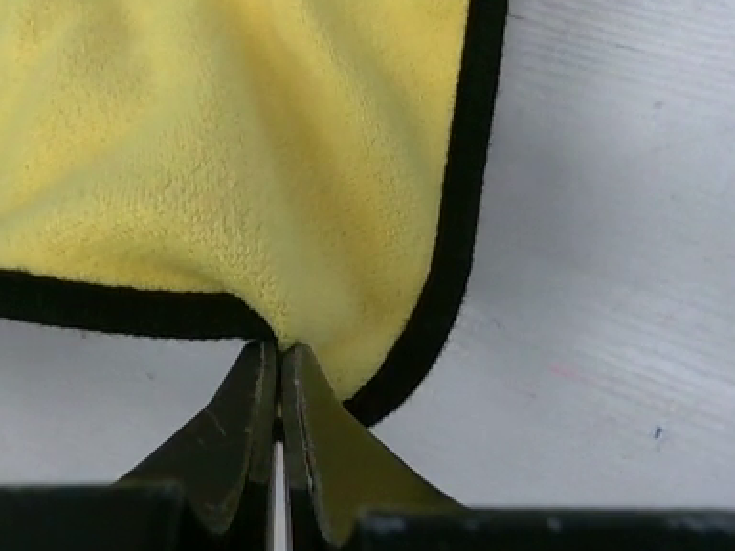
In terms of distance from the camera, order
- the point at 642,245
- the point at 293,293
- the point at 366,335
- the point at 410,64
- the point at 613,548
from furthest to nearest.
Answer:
the point at 642,245 > the point at 410,64 > the point at 366,335 > the point at 293,293 > the point at 613,548

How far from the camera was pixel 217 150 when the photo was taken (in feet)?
0.498

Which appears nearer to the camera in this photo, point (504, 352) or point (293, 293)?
point (293, 293)

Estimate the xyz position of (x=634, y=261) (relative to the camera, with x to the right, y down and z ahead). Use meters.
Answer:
(0.082, -0.005, 0.243)

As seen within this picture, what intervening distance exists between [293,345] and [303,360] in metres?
0.012

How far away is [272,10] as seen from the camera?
8.10 inches

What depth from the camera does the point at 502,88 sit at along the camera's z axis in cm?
23.9

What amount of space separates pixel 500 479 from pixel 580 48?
0.475 feet

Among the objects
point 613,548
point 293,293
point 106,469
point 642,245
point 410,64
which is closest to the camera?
point 613,548

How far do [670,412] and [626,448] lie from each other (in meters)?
0.019

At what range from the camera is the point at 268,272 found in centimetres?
14.2

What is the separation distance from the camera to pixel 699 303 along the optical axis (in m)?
0.242

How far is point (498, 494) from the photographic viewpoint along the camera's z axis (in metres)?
0.270

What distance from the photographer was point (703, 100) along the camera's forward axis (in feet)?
0.752

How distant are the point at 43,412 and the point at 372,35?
20.5 centimetres

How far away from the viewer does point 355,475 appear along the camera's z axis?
8.2 centimetres

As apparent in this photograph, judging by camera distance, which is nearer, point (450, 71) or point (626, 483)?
point (450, 71)

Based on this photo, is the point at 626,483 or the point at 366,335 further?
the point at 626,483

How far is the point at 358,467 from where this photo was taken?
0.085 m

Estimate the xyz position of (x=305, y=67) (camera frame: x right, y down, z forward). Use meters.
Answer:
(-0.017, -0.054, 0.196)

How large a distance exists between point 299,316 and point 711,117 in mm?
151

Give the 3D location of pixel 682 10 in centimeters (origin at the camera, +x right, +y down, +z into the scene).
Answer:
(9.0, -7.6, 22.5)

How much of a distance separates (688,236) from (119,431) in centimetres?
21.8
